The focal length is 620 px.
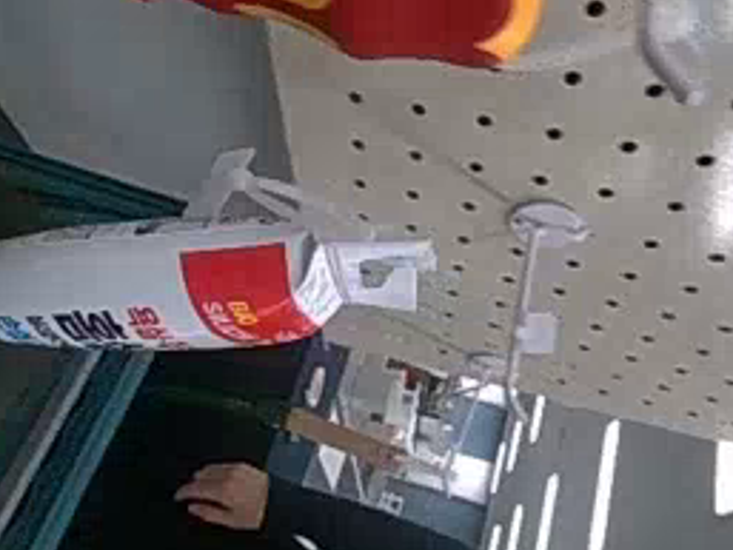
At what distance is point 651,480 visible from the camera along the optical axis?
3320mm

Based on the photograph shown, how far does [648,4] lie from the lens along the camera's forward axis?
0.13 metres

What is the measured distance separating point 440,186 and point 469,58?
17.7 centimetres

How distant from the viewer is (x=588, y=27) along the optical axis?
0.22 m

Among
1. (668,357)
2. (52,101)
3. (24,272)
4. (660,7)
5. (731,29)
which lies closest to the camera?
(24,272)

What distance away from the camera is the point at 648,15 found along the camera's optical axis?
5.02 inches

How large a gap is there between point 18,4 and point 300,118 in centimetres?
19.1

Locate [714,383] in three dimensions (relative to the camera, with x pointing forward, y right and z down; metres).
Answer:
(0.393, 0.212, 0.067)

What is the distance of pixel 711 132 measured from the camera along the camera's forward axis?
0.24m

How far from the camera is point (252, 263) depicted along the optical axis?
95 millimetres

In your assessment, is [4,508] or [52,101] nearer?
[4,508]

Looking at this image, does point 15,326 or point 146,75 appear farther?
point 146,75

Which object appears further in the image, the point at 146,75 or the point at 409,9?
the point at 146,75

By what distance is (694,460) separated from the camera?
3221 millimetres

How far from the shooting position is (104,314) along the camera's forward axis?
10.2cm

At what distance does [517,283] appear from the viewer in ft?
1.20

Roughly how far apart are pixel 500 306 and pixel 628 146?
148mm

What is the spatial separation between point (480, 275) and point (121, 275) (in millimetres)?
288

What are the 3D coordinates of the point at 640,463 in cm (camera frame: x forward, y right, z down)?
(344.6, 148.4, 103.2)

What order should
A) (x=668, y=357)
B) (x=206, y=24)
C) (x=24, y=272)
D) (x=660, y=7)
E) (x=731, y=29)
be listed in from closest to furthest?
(x=24, y=272), (x=660, y=7), (x=731, y=29), (x=206, y=24), (x=668, y=357)

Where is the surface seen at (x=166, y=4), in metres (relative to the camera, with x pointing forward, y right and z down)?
(0.314, -0.102, -0.139)

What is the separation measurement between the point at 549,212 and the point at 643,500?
3.49 metres

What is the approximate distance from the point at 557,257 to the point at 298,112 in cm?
15.4
